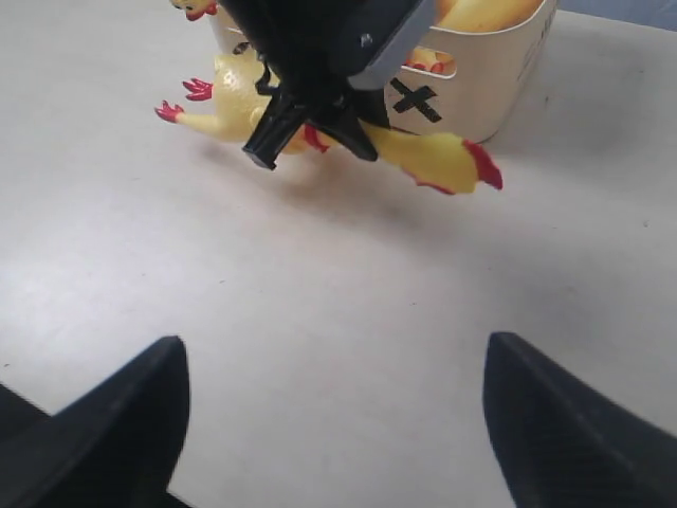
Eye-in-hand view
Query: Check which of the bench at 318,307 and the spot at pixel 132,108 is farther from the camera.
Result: Between the spot at pixel 132,108 and the bench at 318,307, the one that lies farther from the camera is the spot at pixel 132,108.
